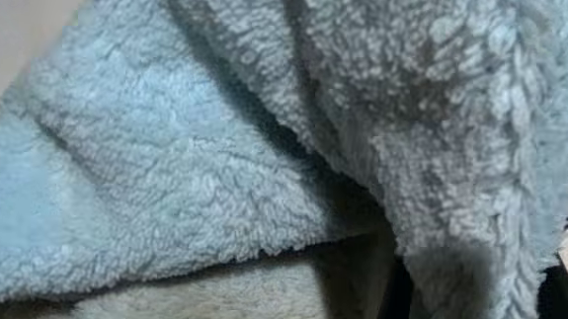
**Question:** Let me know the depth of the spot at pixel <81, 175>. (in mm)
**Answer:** approx. 156 mm

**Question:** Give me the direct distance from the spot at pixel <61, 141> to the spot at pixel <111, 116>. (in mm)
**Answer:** approx. 16 mm

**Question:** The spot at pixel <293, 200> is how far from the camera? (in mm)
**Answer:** approx. 151 mm

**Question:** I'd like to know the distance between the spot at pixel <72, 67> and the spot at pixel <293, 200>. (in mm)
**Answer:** approx. 54 mm

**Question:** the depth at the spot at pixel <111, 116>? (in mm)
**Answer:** approx. 148 mm

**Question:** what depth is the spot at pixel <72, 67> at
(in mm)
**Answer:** approx. 149 mm

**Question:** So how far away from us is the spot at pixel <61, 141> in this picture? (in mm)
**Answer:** approx. 156 mm

